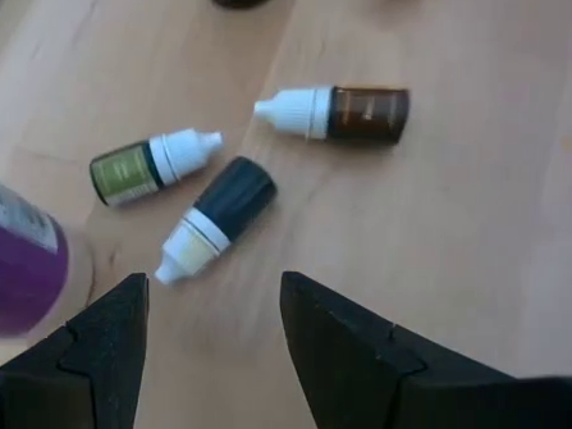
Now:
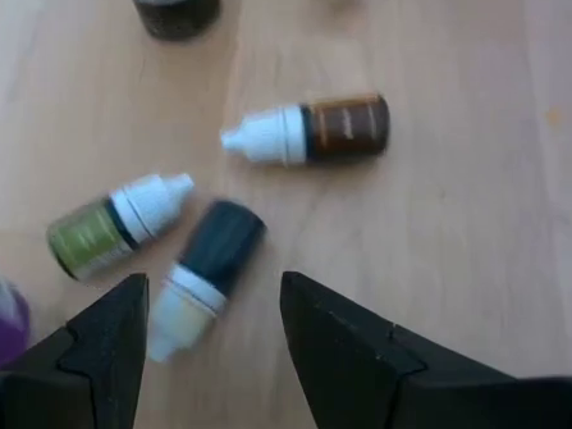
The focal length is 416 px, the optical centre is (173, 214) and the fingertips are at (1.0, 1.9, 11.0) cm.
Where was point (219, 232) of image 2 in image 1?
[234, 186]
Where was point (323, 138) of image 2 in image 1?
[344, 120]
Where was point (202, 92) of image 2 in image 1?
[248, 61]
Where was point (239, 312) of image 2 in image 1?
[239, 257]
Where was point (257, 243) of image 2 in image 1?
[266, 202]
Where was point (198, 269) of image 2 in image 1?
[210, 214]
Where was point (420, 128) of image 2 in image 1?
[437, 126]
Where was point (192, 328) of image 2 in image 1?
[197, 262]
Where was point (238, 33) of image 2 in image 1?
[293, 9]
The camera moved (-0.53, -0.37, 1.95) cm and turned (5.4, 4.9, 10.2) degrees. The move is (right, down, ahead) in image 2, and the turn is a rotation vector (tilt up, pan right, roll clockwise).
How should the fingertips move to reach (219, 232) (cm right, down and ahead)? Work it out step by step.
Match in image 1: (234, 186)
Lens distortion: small
With the camera's turn undone = (234, 186) rotated by (-5.4, -4.9, -10.2) degrees = (196, 218)
Disparity in x = 196 - 219 = -23 px
Pixels from centre = 196 - 173 = 23 px
Depth = (focal length × move right - pixels from centre × move ahead) / disparity = (416 × (-0.53) - 23 × 1.95) / (-23) = (-220.48 - 44.85) / (-23) = -265.33 / (-23) = 11.5 cm
Right of the camera = (x - centre x) × depth / focal length = (219 - 173) × 11.5 / 416 = 1.3 cm
Down from the camera = (y - centre y) × depth / focal length = (232 - 214) × 11.5 / 416 = 0.5 cm
Offset = (right, down, depth) - fingertips = (1.3, 0.5, 11.5) - (1.0, 1.9, 11.0) = (0.3, -1.4, 0.5) cm
Between the fingers? maybe
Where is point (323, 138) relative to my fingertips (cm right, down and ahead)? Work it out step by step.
Match in image 1: (344, 120)
Lens distortion: small
With the camera's turn undone = (344, 120) rotated by (-5.4, -4.9, -10.2) degrees = (286, 138)
Disparity in x = 286 - 323 = -37 px
Pixels from centre = 286 - 173 = 113 px
Depth = (focal length × move right - pixels from centre × move ahead) / disparity = (416 × (-0.53) - 113 × 1.95) / (-37) = (-220.48 - 220.35) / (-37) = -440.83 / (-37) = 11.9 cm
Right of the camera = (x - centre x) × depth / focal length = (323 - 173) × 11.9 / 416 = 4.3 cm
Down from the camera = (y - centre y) × depth / focal length = (138 - 214) × 11.9 / 416 = -2.2 cm
Offset = (right, down, depth) - fingertips = (4.3, -2.2, 11.9) - (1.0, 1.9, 11.0) = (3.3, -4.1, 0.9) cm
Between the fingers? no
